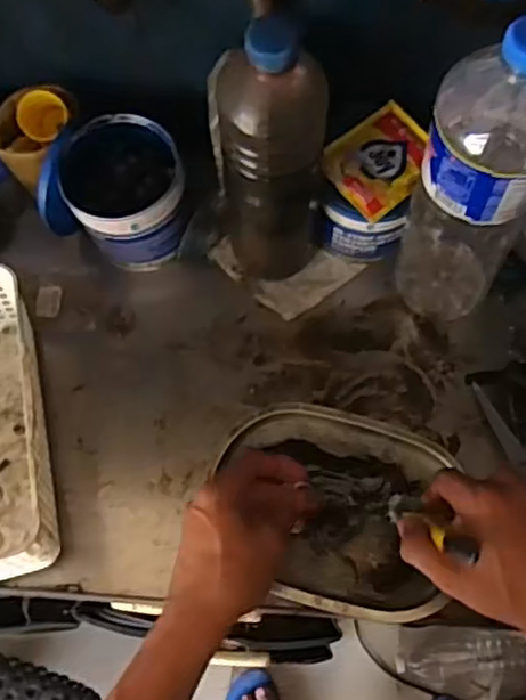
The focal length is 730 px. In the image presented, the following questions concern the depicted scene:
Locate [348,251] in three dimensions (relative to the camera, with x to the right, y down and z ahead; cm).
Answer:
(7.9, -8.9, 66.2)

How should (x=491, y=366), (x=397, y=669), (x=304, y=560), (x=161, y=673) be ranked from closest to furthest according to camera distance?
(x=161, y=673)
(x=304, y=560)
(x=491, y=366)
(x=397, y=669)

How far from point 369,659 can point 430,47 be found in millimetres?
1075

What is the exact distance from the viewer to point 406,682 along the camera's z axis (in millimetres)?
1278

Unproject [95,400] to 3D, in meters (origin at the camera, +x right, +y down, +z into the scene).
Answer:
(-0.145, 0.046, 0.653)

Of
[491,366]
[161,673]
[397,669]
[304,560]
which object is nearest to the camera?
[161,673]

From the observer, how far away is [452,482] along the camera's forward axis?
0.501 meters

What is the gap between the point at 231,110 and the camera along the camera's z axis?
48.6 centimetres

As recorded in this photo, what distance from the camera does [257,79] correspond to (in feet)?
1.522

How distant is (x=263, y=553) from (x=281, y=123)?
0.286 metres

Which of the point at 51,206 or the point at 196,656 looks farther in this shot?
the point at 51,206

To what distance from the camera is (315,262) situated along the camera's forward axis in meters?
0.696

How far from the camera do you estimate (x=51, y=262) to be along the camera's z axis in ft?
2.326

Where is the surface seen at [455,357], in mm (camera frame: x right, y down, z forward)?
(176, 7, 647)

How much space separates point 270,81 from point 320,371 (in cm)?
26.5

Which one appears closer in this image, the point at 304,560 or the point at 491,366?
the point at 304,560

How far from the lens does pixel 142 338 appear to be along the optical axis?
675 millimetres

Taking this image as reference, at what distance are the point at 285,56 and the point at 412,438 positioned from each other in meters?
0.314

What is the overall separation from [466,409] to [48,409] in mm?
365

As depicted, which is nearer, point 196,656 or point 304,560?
point 196,656

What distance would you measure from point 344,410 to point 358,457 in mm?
42

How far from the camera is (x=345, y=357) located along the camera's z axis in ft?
2.156

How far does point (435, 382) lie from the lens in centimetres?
64.1
